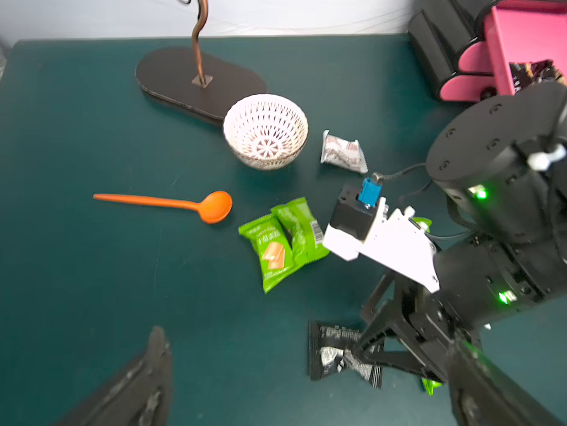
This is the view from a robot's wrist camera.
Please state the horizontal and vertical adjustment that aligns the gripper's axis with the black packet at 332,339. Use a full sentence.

To line the gripper up with the black packet at 332,339 in its own frame, it should move 2.4 cm right and 17.9 cm down.

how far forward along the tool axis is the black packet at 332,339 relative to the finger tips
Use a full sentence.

The along-axis distance from the fingertips to the black packet at 332,339 works out to 14.4 cm.

